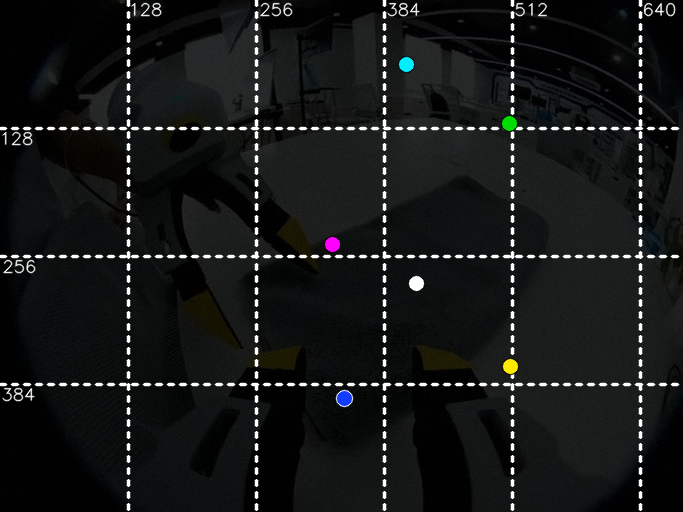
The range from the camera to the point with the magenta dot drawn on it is 10 in.
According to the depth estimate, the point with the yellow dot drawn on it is 5 in from the camera.
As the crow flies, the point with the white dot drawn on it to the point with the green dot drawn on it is 108 in.
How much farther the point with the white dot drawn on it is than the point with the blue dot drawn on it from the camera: 3 in.
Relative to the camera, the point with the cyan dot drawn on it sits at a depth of 147 in.
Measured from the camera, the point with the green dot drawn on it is 71 in away.
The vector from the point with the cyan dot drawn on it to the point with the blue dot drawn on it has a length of 224 in.
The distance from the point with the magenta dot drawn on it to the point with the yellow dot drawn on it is 8 in.
